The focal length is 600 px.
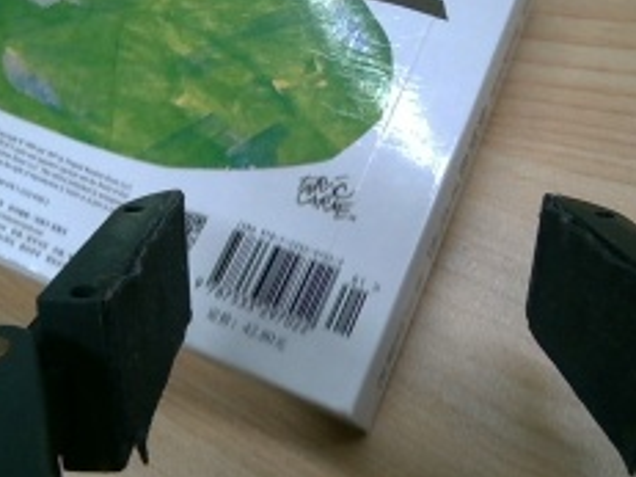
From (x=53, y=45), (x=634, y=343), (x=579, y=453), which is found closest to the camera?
(x=634, y=343)

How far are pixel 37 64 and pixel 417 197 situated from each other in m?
0.09

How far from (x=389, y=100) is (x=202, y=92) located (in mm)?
41

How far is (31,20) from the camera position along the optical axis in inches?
5.31

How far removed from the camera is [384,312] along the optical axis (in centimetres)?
11.6

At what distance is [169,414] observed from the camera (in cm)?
13.0

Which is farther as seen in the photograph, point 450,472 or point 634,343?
point 450,472

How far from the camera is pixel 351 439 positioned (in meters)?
0.12

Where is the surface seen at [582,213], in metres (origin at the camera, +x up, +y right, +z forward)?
(0.004, 0.037, 0.083)

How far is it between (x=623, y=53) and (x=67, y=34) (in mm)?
137

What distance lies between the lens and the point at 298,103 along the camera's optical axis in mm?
125

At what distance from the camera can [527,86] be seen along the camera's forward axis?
154mm

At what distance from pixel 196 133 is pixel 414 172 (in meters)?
0.05

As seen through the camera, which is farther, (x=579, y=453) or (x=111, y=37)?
(x=111, y=37)

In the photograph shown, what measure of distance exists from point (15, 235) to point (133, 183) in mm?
26

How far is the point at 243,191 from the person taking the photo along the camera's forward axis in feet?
0.40

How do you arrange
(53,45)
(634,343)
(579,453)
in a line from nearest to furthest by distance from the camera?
(634,343) → (579,453) → (53,45)

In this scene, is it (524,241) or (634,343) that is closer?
(634,343)

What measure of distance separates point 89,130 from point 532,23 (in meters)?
0.12

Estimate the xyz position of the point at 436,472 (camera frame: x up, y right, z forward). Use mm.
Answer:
(-44, 22, 113)

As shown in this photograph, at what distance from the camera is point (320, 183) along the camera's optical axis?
0.13m

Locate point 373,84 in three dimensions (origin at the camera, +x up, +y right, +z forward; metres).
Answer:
(0.034, 0.012, 0.132)

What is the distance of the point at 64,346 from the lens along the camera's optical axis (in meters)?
0.06
